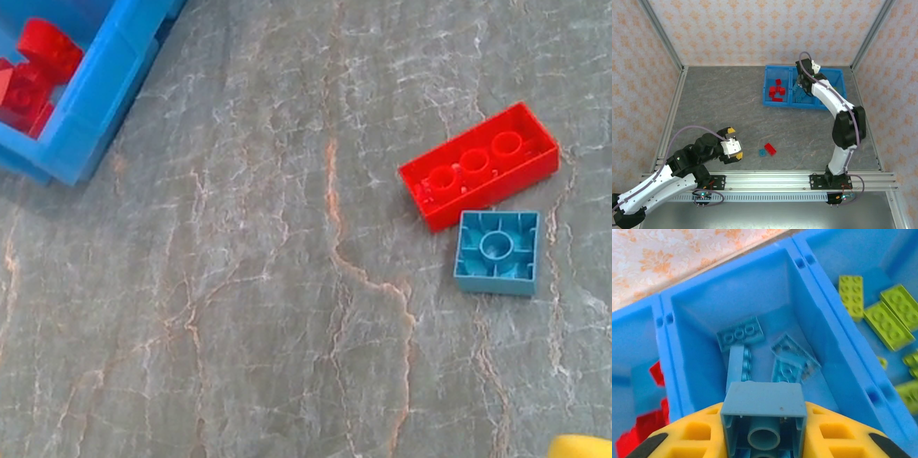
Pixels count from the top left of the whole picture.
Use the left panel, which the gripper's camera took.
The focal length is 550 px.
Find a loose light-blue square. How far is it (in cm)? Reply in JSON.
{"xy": [498, 252], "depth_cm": 24.1}
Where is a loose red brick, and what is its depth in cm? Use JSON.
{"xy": [479, 164], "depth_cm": 25.8}
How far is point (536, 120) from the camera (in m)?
0.245
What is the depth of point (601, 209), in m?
0.240
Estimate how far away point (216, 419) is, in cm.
28.5
